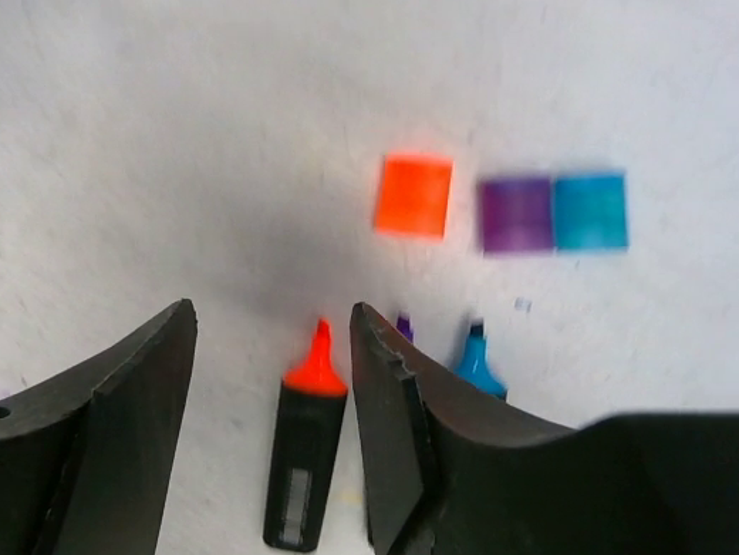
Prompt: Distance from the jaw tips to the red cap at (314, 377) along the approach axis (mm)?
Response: 20 millimetres

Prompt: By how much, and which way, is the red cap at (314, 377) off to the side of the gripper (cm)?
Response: 1.4 centimetres to the right

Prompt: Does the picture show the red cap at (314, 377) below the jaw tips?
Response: yes

